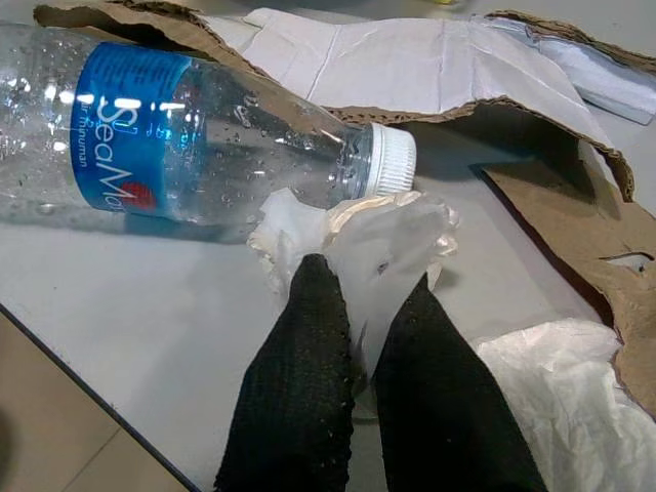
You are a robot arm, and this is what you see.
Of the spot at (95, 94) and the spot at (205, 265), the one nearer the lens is the spot at (95, 94).
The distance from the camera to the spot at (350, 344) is 7 centimeters.
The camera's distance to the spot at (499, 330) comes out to 12 centimeters.
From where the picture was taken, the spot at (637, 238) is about 14 centimeters away.
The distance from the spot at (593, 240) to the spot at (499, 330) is 5 centimeters.
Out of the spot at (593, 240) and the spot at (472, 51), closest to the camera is the spot at (593, 240).
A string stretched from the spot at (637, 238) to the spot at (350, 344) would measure 13 centimeters.
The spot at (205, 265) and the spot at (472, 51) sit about 15 centimeters from each other.
